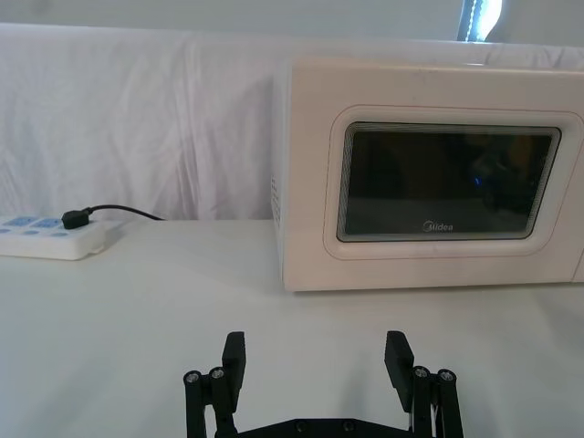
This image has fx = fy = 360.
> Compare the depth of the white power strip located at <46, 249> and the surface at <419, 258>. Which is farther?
The farther one is the white power strip located at <46, 249>.
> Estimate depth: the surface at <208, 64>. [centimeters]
Around 59.4 centimeters.
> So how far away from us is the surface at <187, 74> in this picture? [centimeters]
Estimated at 59.5 centimeters.
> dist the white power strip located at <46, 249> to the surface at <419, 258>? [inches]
My estimate is 18.4 inches.
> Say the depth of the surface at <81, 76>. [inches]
That's 22.9 inches.
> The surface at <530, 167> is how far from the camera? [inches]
Estimated at 14.7 inches.
